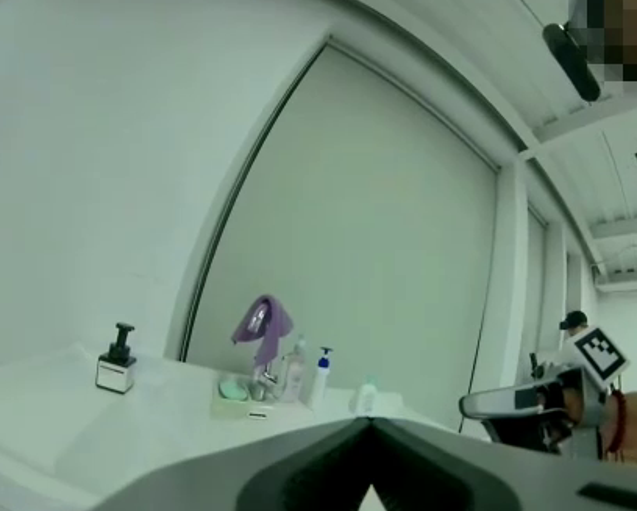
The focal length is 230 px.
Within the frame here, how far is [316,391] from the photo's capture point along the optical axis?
559mm

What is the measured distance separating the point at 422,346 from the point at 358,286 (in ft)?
1.54

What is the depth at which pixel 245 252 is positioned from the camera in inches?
34.52

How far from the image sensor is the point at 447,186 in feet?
4.23

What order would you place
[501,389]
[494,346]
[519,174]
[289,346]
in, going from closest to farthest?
[501,389], [289,346], [494,346], [519,174]

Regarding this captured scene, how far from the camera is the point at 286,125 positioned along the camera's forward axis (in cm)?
102.9

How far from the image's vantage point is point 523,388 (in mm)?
145

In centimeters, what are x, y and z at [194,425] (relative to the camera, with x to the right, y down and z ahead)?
(-27.3, 32.8, 39.4)

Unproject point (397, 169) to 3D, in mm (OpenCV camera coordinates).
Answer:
(392, -460, 1183)

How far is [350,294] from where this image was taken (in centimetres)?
97.1

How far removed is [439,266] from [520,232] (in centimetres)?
74.8

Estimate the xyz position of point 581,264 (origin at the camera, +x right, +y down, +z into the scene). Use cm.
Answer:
(246.3, -5.0, 141.8)

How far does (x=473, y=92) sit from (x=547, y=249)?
1.52 metres

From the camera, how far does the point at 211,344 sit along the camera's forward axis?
2.555 feet

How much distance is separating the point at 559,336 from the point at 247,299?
7.369ft

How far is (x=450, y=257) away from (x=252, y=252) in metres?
1.02

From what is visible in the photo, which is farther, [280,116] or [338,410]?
[280,116]

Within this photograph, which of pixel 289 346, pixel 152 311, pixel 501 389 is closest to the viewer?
pixel 501 389

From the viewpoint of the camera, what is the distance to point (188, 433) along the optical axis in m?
0.37

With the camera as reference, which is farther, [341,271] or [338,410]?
[341,271]

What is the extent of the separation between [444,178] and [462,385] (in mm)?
1261

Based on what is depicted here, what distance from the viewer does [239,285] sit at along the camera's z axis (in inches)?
33.38
